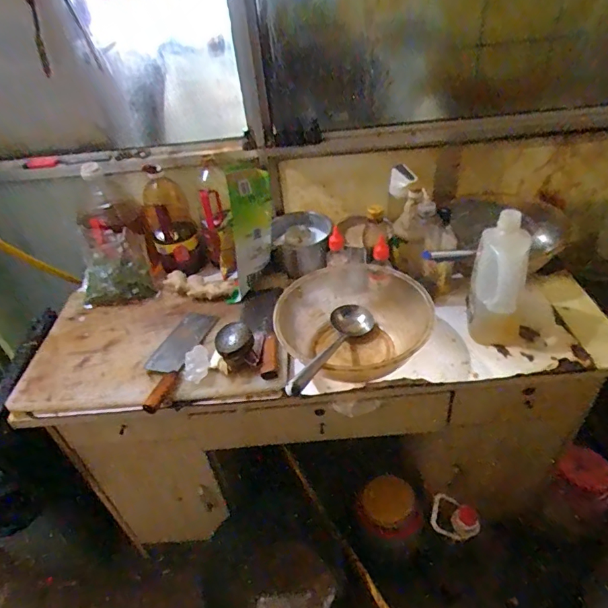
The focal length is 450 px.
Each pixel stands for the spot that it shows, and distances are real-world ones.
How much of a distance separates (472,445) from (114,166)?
1127 mm

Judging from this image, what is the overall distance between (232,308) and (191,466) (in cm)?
38.3

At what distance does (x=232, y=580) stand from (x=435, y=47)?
1454mm

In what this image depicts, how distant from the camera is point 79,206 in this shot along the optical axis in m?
1.091

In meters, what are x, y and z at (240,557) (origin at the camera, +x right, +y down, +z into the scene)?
(-0.175, 0.704, 1.241)

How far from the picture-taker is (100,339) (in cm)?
100.4

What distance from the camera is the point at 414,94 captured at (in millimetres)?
1105

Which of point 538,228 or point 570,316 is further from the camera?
point 538,228

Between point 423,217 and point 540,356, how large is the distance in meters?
0.346

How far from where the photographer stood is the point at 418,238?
3.238ft

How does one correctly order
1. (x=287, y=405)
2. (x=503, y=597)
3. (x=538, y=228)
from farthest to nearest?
1. (x=503, y=597)
2. (x=538, y=228)
3. (x=287, y=405)

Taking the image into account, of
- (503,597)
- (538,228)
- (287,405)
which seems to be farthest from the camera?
(503,597)

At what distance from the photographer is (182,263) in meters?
1.156

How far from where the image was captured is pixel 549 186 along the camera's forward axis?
1143mm

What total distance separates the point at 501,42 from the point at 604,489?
1119 millimetres

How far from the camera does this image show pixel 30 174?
1099mm

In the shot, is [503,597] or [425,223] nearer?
[425,223]

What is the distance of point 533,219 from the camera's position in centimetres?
105.7

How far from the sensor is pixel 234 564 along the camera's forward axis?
1245mm

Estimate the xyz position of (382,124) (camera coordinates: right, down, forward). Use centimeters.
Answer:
(19.0, -43.2, 107.5)

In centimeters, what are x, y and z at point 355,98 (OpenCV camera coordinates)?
(12.0, -47.4, 103.1)

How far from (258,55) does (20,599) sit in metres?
1.674
